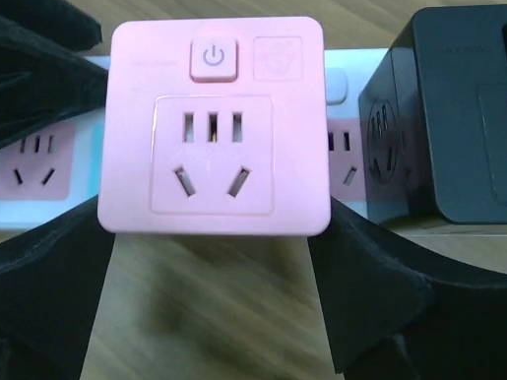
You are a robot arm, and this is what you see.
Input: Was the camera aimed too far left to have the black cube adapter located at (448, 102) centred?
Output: yes
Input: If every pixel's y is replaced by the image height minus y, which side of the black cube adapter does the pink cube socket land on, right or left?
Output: left
